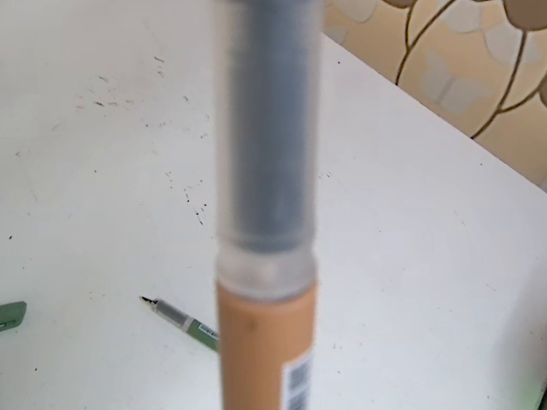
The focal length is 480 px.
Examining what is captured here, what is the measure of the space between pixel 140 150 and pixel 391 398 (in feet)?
1.023

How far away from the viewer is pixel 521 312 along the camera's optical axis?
0.464 metres

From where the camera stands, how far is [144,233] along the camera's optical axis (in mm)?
420

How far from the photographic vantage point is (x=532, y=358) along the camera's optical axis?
1.435 feet

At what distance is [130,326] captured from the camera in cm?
37.0

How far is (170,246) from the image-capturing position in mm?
419

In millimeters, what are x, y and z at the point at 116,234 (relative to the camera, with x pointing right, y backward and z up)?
(-137, -413, -24)

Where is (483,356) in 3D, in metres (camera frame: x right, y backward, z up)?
(0.185, -0.427, -0.126)

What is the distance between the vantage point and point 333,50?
64.5 cm

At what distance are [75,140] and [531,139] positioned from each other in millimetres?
552

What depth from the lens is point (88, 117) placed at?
0.482 metres

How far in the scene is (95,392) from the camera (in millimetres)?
338

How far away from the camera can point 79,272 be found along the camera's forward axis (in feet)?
1.266

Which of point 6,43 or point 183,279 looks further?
point 6,43

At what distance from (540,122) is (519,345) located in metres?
0.296

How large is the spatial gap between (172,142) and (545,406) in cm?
41.0

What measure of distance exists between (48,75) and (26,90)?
0.100ft

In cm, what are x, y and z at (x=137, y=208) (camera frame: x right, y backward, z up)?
(-12.5, -43.3, -0.3)

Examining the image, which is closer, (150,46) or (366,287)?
(366,287)

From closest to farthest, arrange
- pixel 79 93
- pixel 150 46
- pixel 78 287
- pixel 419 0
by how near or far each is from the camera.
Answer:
pixel 78 287
pixel 79 93
pixel 150 46
pixel 419 0

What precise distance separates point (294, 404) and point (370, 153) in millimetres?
502

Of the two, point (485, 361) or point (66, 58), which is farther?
point (66, 58)

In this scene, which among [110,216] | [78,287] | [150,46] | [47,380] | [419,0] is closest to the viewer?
[47,380]
